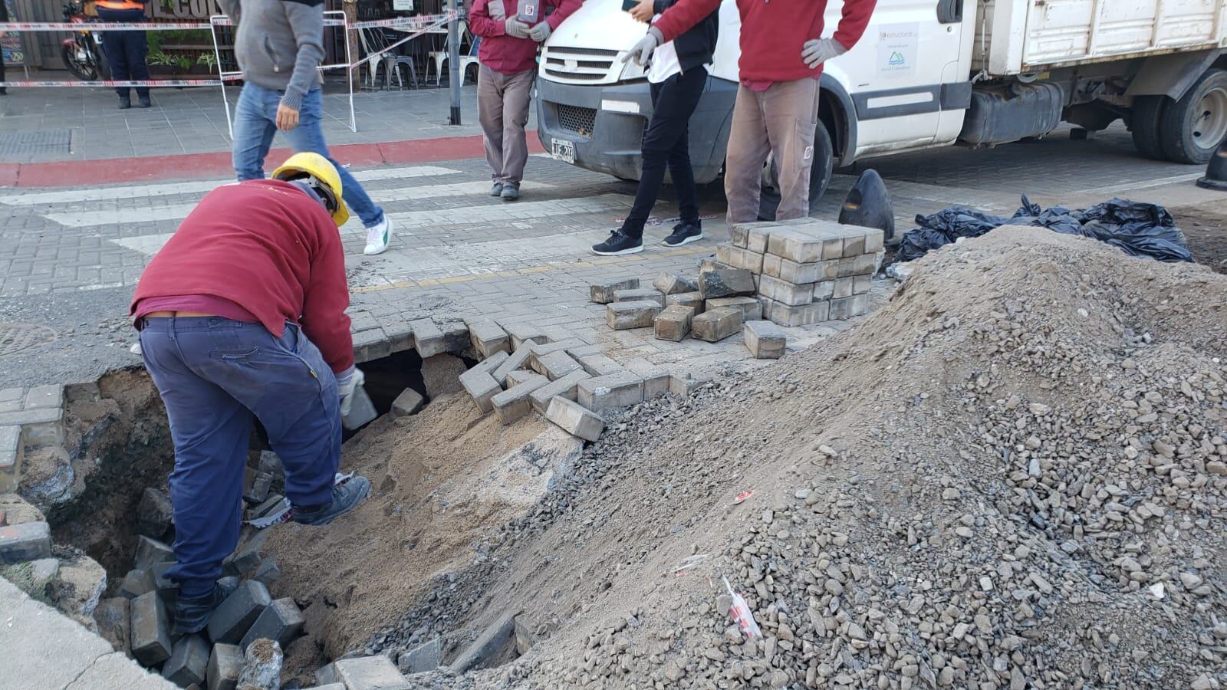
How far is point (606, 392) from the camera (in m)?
4.004
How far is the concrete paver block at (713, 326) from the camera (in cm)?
465.6
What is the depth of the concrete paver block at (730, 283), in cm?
489.5
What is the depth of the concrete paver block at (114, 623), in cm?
333.0
